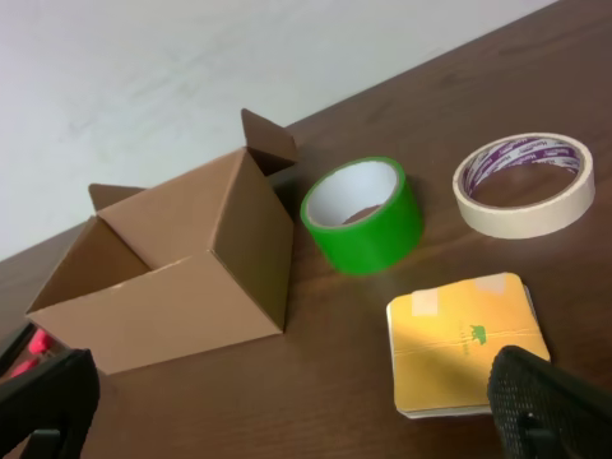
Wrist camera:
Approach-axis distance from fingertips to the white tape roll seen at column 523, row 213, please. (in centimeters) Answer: Approximately 17.7 centimetres
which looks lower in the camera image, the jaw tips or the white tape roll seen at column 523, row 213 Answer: The jaw tips
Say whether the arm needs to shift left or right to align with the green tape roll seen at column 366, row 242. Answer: Right
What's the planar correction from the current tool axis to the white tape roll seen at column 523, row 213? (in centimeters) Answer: Right by 15.0 centimetres and down by 3.2 centimetres
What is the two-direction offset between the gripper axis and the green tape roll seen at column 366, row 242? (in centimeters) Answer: Right by 5.4 centimetres and down by 6.5 centimetres
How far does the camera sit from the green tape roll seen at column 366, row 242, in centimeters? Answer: Approximately 30.5 centimetres
